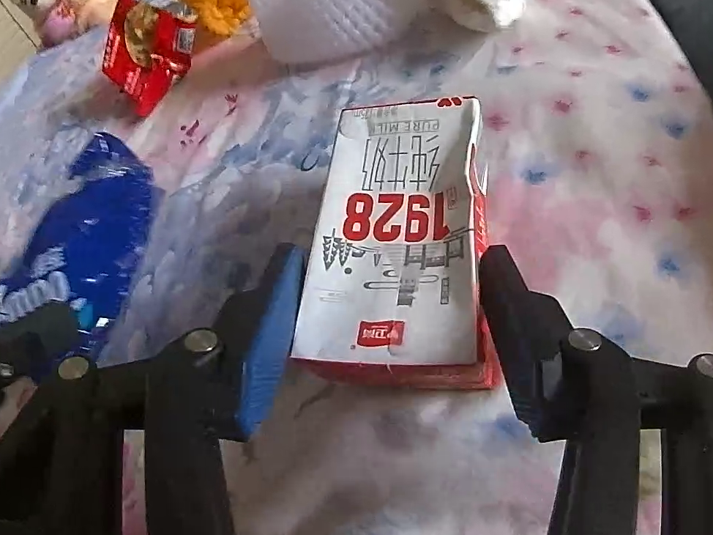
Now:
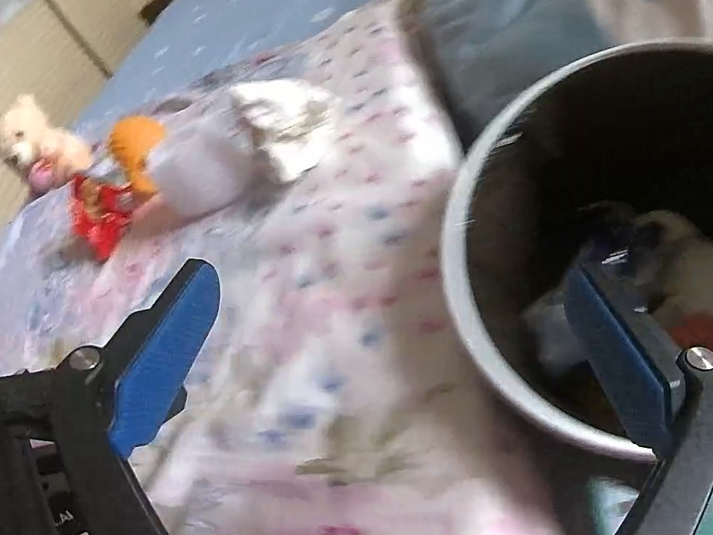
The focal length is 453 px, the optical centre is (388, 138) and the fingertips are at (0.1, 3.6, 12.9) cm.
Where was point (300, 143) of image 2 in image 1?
out of view
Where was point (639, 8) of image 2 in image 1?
out of view
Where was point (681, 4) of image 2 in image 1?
out of view
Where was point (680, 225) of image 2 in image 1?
out of view
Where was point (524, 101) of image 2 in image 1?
out of view
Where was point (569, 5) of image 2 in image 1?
out of view
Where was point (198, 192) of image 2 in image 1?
[324, 29]
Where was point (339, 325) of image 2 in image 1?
[619, 244]
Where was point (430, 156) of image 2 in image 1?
[672, 42]
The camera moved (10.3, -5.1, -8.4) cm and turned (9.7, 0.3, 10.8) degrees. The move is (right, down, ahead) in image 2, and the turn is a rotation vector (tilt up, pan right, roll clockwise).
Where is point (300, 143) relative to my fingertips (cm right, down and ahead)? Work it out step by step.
Match in image 1: out of view, so can't triangulate
Depth ≈ 29.6 cm
Right of the camera ≈ -5.9 cm
Down from the camera ≈ 0.3 cm
From the fingertips = (right, down, depth) - fingertips = (-5.9, 0.3, 29.6) - (0.1, 3.6, 12.9) = (-6.0, -3.3, 16.7) cm
Between the fingers? no
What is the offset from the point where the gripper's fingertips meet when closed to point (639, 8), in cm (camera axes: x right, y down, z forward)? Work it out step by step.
Match in image 1: out of view, so can't triangulate
Depth ≈ 25.1 cm
Right of the camera ≈ 16.2 cm
Down from the camera ≈ -8.4 cm
From the fingertips = (right, down, depth) - fingertips = (16.2, -8.4, 25.1) - (0.1, 3.6, 12.9) = (16.1, -12.0, 12.2) cm
Between the fingers? no
